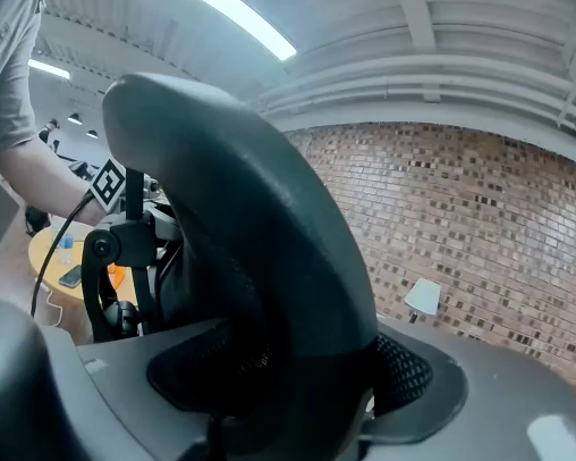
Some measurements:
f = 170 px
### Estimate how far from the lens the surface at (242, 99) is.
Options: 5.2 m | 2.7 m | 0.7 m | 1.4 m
2.7 m

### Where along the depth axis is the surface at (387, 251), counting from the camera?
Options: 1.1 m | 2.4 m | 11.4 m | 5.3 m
1.1 m

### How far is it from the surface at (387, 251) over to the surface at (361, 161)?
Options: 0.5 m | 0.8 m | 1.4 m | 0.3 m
0.8 m

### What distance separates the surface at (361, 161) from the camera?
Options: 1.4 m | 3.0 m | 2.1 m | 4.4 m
1.4 m

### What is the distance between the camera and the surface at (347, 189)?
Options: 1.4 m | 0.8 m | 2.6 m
1.4 m

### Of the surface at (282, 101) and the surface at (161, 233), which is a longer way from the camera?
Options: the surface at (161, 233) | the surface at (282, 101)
the surface at (282, 101)

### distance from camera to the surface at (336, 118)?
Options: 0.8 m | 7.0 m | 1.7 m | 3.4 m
1.7 m

